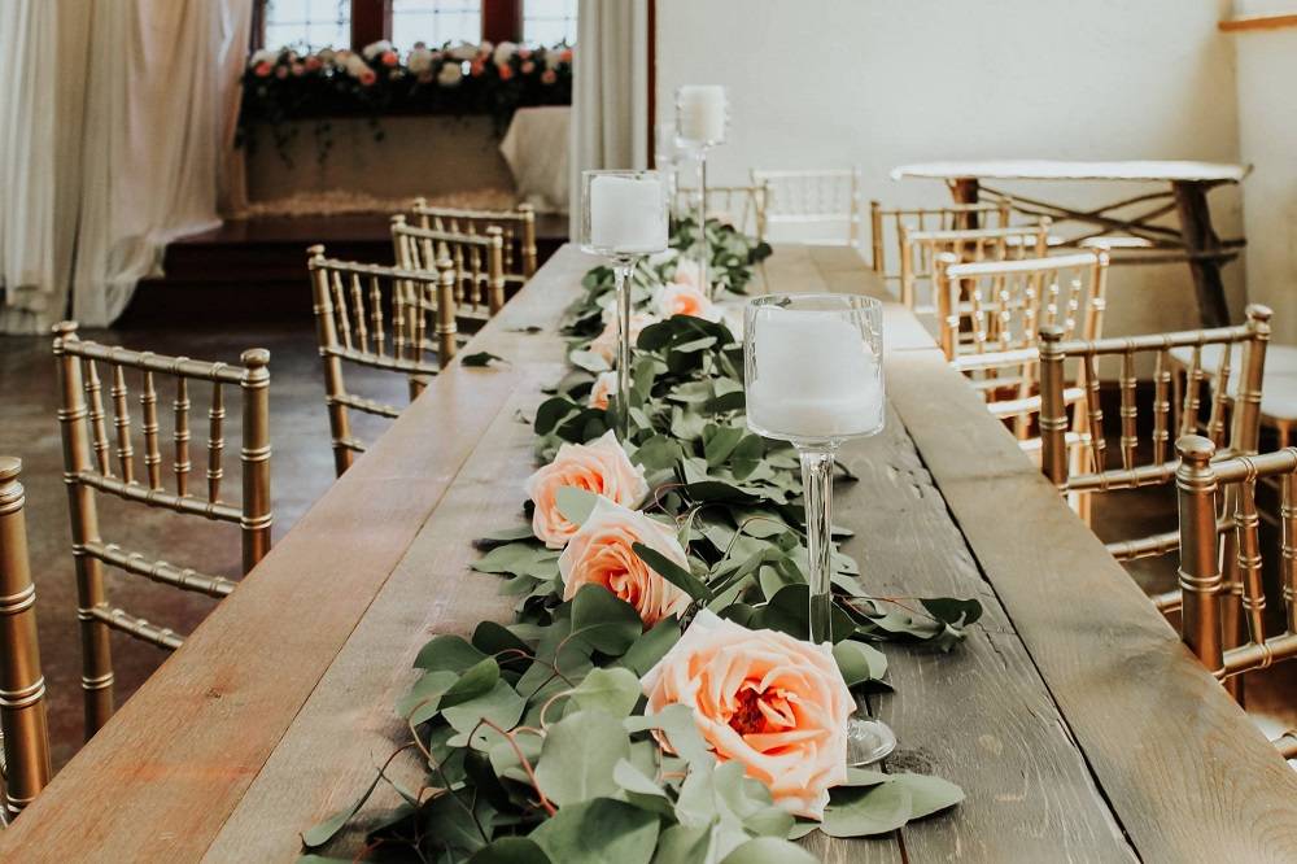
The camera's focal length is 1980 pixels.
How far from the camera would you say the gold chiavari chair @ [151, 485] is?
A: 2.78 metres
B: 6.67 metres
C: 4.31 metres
A
